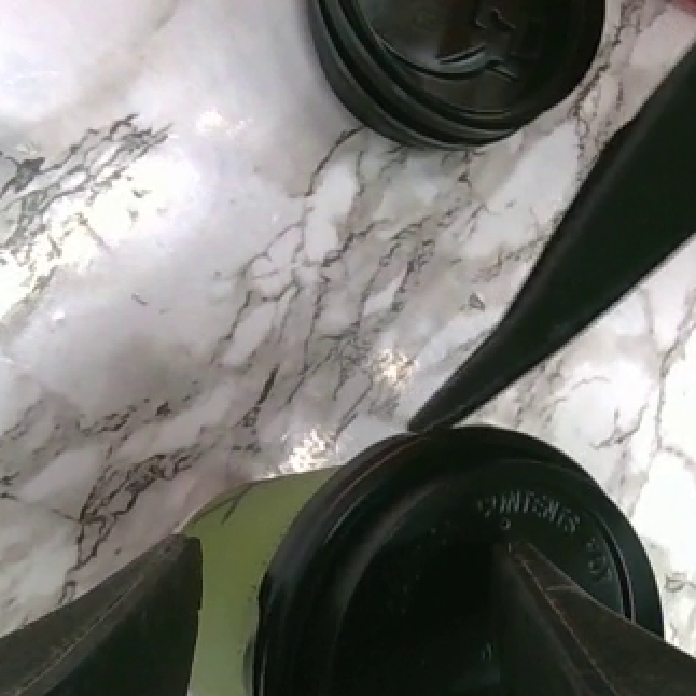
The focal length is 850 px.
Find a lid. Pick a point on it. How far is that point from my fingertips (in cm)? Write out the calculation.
Where the fingertips would meet: pixel (342, 556), depth ≈ 14.9 cm
Lid: pixel (455, 29), depth ≈ 25.7 cm
Ahead = object depth - fingertip depth = 25.7 - 14.9 = 10.8 cm
Right of the fingertips ≈ 3.0 cm
Down from the fingertips ≈ -14.8 cm
Distance = √(ahead² + right² + down²) = √(10.8² + 3.0² + (-14.8)²) = 18.6 cm
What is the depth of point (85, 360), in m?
0.225
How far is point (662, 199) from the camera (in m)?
0.117
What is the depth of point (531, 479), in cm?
15.4
